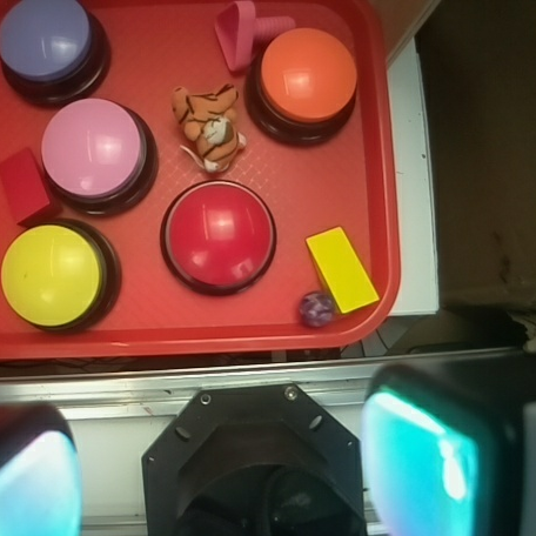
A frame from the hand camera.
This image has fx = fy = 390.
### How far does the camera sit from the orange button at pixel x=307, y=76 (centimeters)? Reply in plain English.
The orange button at pixel x=307, y=76 lies at roughly 27.3 cm from the camera.

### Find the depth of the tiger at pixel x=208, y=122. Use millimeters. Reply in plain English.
Looking through the camera, the tiger at pixel x=208, y=122 is about 275 mm away.

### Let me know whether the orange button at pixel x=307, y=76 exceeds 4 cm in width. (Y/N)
Y

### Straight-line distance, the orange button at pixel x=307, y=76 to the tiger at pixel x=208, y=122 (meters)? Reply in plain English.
Taking depth into account, the orange button at pixel x=307, y=76 and the tiger at pixel x=208, y=122 are 0.079 m apart.

